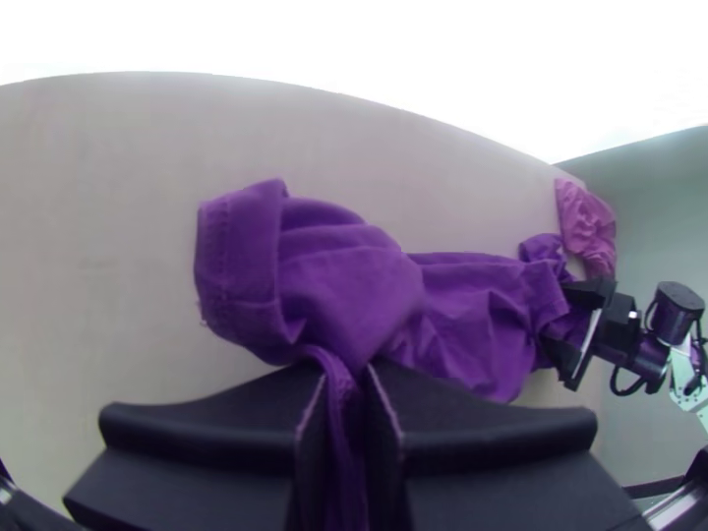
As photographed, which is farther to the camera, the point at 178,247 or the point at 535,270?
the point at 535,270

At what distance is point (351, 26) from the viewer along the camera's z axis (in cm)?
39.8

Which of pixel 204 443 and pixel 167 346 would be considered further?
pixel 167 346

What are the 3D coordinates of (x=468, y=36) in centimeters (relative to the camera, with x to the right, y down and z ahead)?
(19.7, -38.9, 45.7)

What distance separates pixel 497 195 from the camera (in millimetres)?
409

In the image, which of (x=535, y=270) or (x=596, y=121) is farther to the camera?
(x=596, y=121)

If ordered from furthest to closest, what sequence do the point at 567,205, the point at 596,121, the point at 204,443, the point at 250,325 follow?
the point at 596,121, the point at 567,205, the point at 250,325, the point at 204,443

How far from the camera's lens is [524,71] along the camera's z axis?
0.546 m

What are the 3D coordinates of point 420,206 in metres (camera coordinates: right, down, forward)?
(0.065, -0.057, 0.325)

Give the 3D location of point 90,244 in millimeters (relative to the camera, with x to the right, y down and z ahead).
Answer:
(-166, -14, 167)

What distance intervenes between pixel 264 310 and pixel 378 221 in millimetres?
217

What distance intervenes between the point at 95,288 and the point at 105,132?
107 mm

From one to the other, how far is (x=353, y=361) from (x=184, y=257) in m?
0.159

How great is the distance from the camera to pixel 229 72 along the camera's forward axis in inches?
9.16

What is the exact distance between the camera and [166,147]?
0.199m

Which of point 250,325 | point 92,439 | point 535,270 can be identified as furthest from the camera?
point 535,270

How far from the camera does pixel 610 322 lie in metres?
0.305

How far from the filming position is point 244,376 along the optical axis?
21.5 centimetres

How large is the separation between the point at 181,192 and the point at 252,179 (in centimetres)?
5.3

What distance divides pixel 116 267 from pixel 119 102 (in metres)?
0.120

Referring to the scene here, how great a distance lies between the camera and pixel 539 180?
1.633ft

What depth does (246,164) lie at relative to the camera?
0.761 feet

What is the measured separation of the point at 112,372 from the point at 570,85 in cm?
90.9
